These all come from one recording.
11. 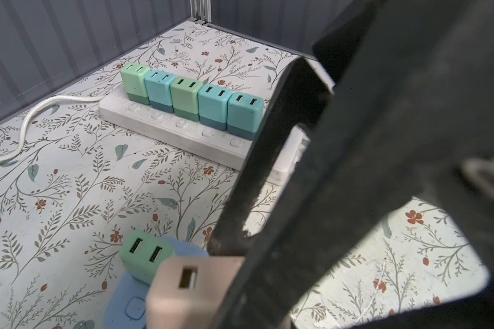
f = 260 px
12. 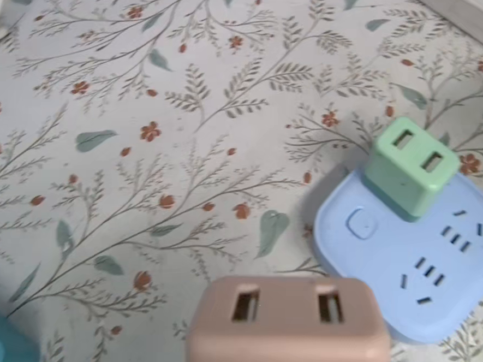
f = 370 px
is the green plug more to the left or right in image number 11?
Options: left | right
left

